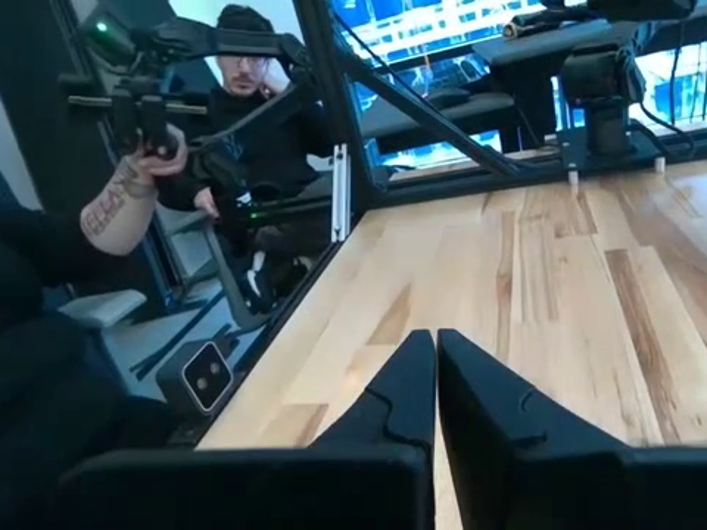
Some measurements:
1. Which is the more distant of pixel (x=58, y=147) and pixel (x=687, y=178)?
pixel (x=58, y=147)
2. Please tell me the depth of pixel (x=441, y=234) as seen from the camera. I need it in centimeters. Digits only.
59.1
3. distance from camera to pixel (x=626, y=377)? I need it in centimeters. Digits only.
29.9
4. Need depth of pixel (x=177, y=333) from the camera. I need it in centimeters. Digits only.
252.4
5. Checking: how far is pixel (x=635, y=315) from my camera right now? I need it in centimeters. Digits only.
35.0
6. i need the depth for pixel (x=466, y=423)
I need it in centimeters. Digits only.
7.7
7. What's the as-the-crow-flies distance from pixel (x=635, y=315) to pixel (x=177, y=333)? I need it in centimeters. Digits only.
246.2
